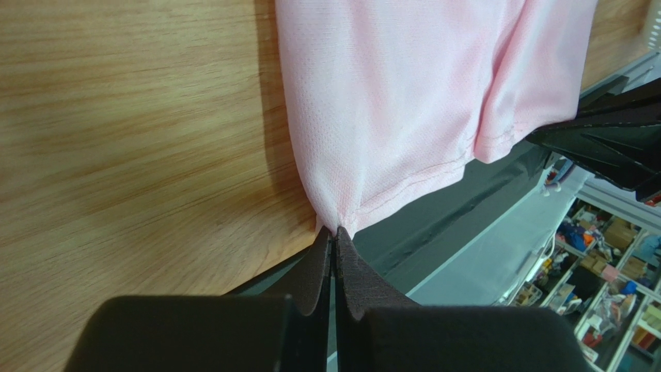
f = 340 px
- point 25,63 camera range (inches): 3
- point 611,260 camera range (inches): 120
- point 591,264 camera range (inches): 121
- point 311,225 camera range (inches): 6
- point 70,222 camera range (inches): 4
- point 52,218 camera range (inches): 3
